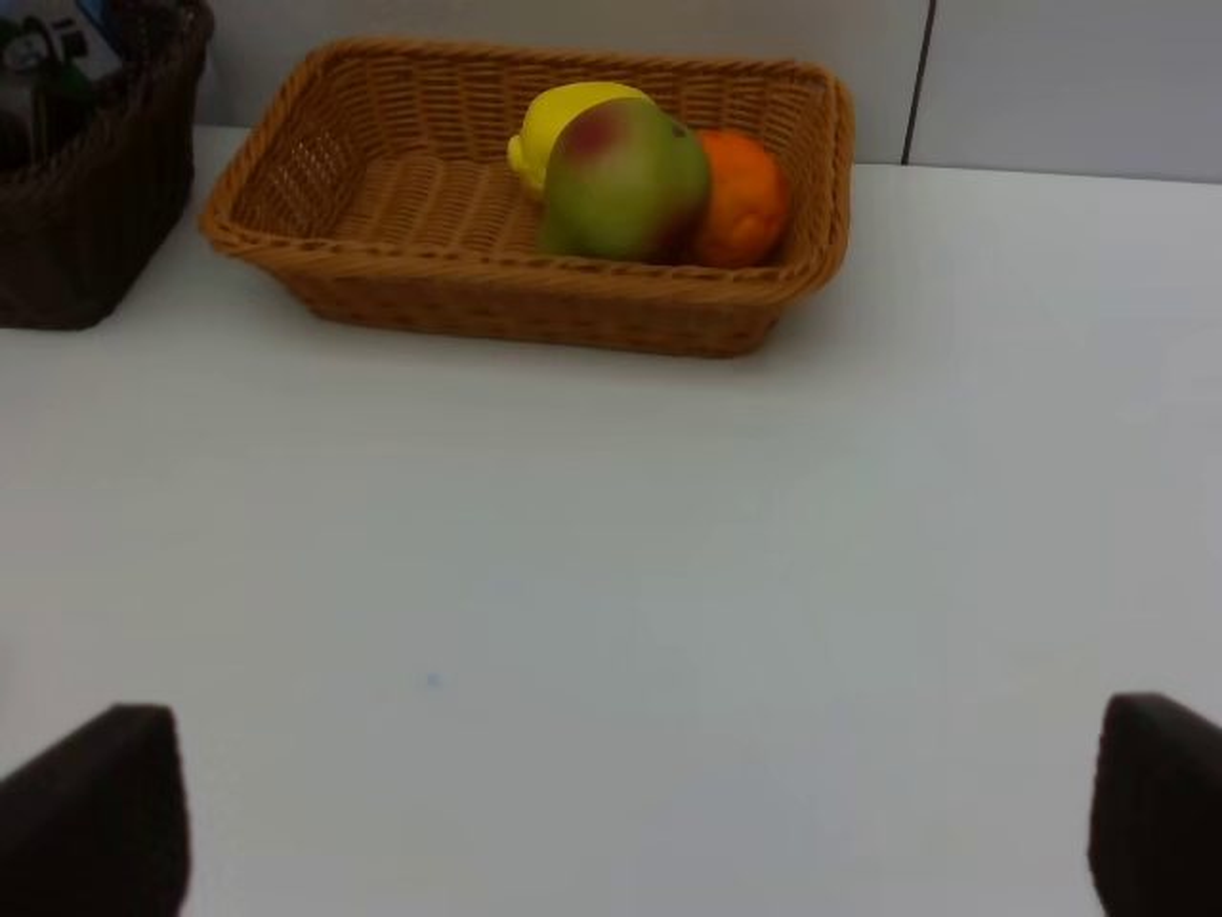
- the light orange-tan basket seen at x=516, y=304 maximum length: 30.3 centimetres.
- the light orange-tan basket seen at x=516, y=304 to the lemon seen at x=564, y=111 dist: 11.7 centimetres.
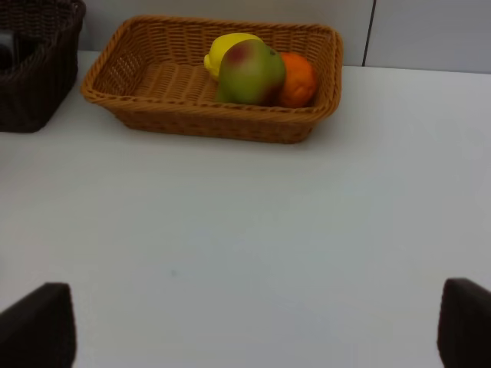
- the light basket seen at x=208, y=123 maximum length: 30.3 centimetres.
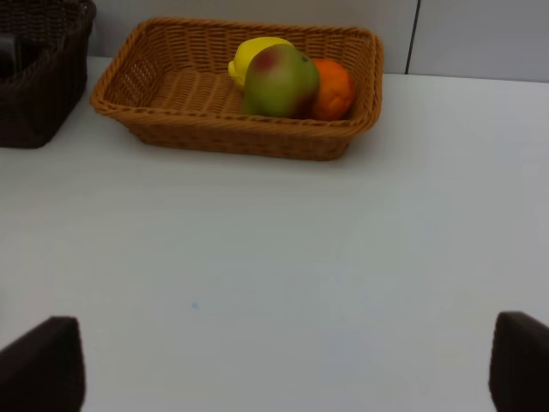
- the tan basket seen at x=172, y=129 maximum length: 30.2 centimetres.
